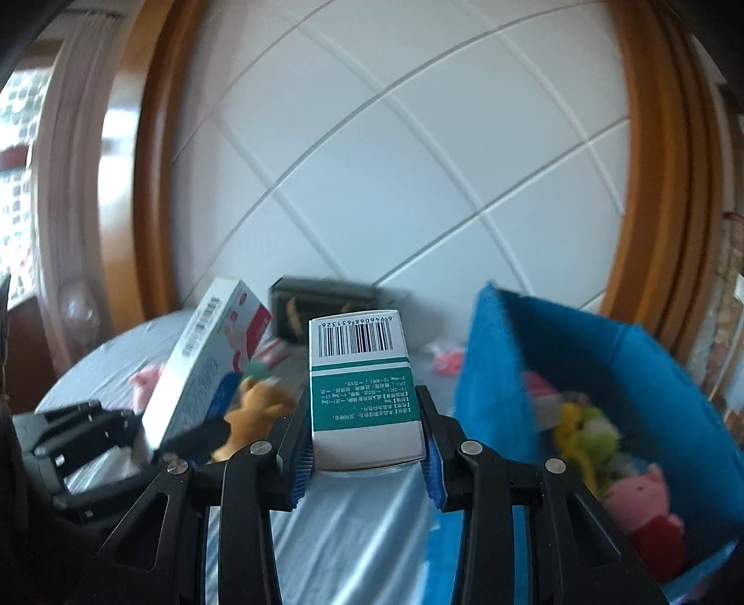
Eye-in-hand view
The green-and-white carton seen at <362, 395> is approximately 3.6 cm in width.
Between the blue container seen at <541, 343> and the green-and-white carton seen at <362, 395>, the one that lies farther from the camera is the blue container.
